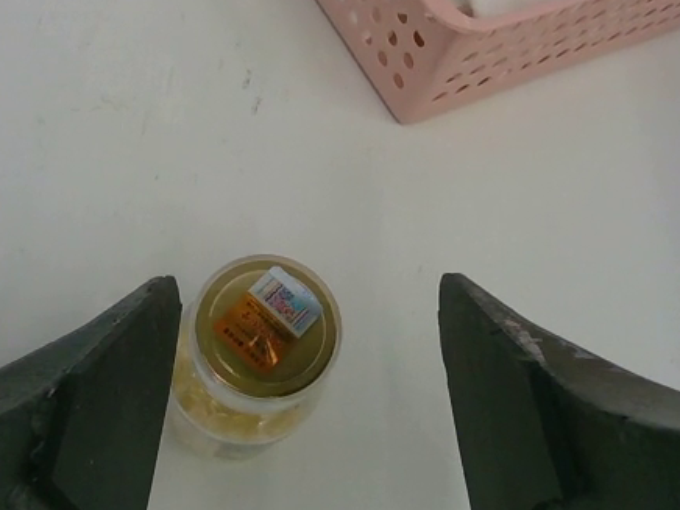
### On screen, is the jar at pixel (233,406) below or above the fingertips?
below

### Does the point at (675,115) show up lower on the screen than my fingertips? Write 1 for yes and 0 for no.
0

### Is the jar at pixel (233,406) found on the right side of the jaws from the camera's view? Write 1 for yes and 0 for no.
0

